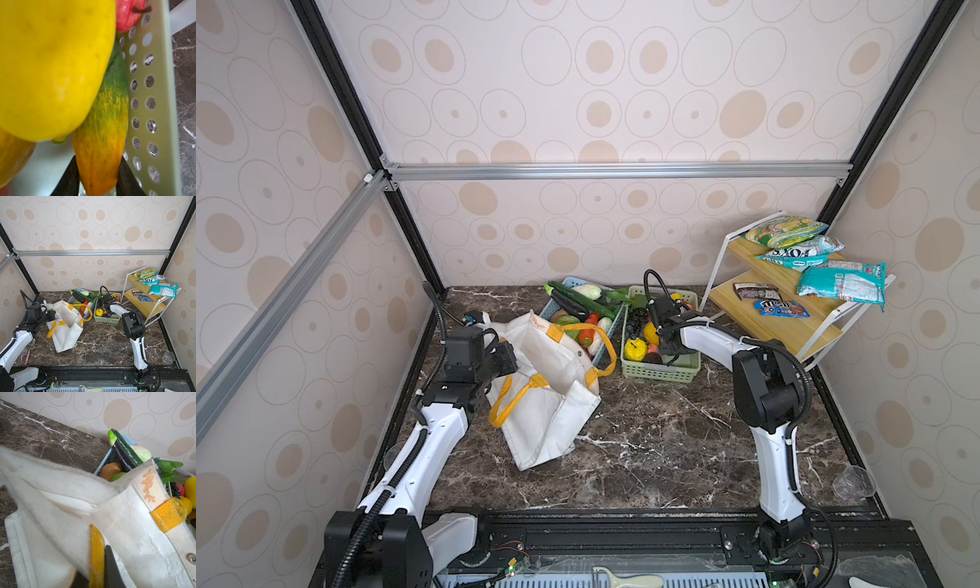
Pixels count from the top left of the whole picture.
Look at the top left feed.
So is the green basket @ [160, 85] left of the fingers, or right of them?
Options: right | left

right

